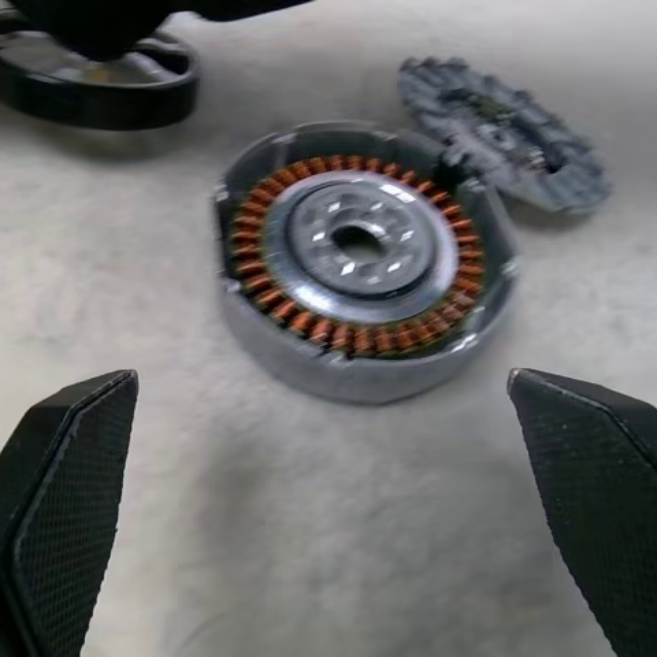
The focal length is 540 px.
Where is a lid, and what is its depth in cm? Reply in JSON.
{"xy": [503, 133], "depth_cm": 20.8}
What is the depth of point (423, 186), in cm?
17.5
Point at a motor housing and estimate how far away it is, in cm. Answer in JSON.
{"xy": [363, 278], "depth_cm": 15.0}
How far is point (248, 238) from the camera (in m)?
0.157
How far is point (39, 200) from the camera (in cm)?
18.6
